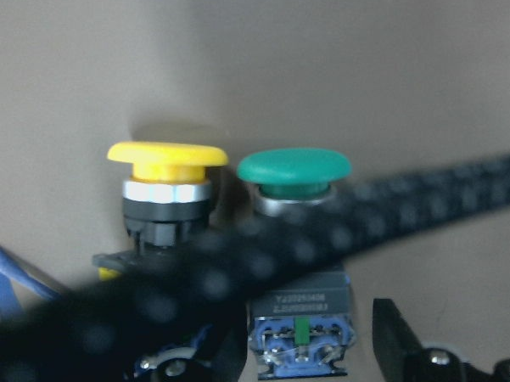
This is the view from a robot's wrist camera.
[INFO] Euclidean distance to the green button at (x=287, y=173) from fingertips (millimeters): 68
